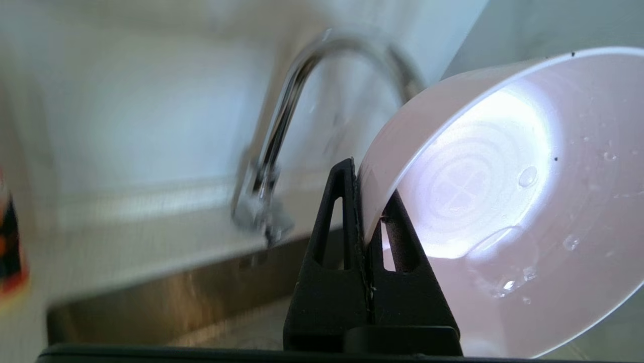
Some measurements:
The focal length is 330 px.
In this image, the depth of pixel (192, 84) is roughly 15 inches.
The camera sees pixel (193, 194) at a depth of 19 inches.
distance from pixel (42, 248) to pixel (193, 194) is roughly 7 inches
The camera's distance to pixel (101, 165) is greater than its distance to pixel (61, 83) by 3 inches.
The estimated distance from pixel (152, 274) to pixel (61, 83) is 9 inches.
